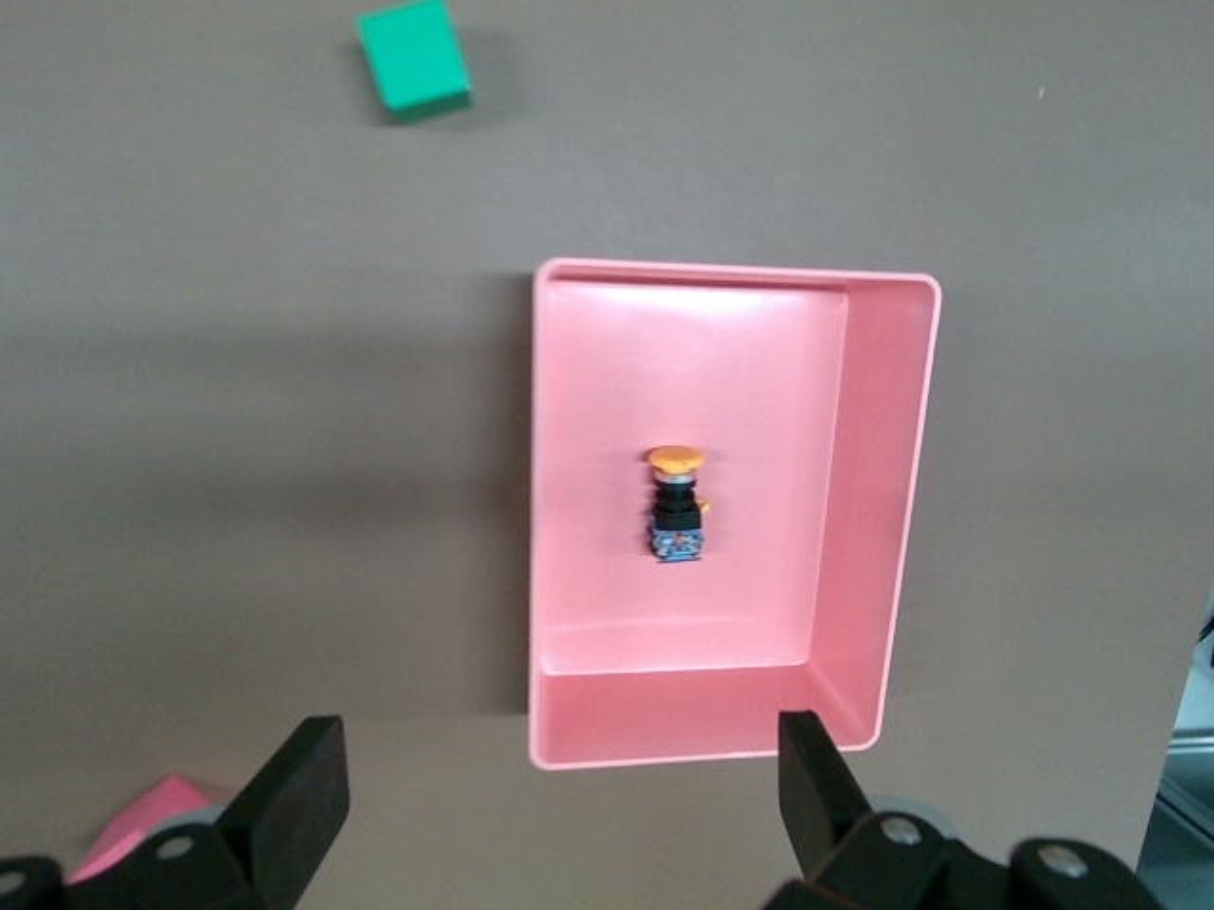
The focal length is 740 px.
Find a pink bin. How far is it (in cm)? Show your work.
Pixel: (786, 370)
Opposite edges: (533, 513), (907, 523)
Size in the image = √((907 - 533)² + (523 - 513)²) = 374 px
Actual size ≈ 25.6 cm
Distance = focal length · actual size / size in the image = 740 · 25.6 / 374 = 50.7 cm
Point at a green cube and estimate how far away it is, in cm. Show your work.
Pixel: (410, 46)
Opposite edges: (373, 72), (458, 46)
Size in the image = √((458 - 373)² + (72 - 46)²) = 89 px
Actual size ≈ 5.0 cm
Distance = focal length · actual size / size in the image = 740 · 5.0 / 89 = 41.6 cm
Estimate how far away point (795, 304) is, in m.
0.524
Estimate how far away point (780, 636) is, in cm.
59.0
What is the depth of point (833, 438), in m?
0.554
